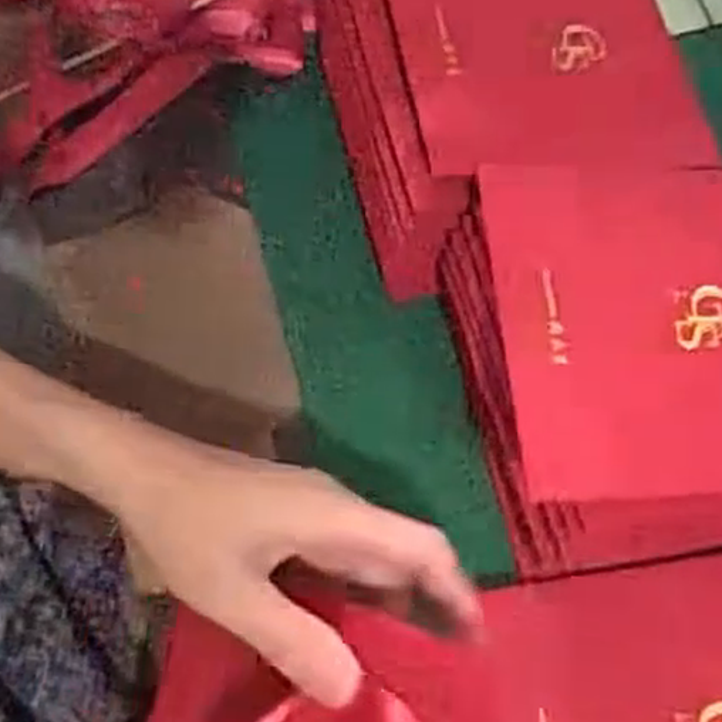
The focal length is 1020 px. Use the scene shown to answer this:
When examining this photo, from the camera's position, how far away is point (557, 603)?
426mm

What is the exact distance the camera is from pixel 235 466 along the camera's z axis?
379 millimetres

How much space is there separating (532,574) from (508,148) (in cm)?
18.0

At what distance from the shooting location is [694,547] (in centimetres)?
43.5

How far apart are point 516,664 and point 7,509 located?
0.913 ft

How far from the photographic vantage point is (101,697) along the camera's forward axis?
532 mm

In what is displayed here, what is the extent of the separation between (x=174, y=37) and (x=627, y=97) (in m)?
0.235

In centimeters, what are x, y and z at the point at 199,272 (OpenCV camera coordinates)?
(-8.0, -4.5, 49.8)

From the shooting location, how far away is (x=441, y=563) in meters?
0.394

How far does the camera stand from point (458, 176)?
419 mm

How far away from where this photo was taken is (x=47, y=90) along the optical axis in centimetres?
52.9

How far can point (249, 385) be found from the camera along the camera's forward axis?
1.592 ft

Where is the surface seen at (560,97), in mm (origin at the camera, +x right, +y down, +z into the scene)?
(89, -119, 453)

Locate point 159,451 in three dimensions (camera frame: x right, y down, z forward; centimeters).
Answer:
(-7.5, 3.3, 37.7)

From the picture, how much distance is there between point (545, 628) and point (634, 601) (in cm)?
3.9

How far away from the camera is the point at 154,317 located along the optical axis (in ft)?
1.626

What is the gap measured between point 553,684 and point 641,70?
27.3 centimetres
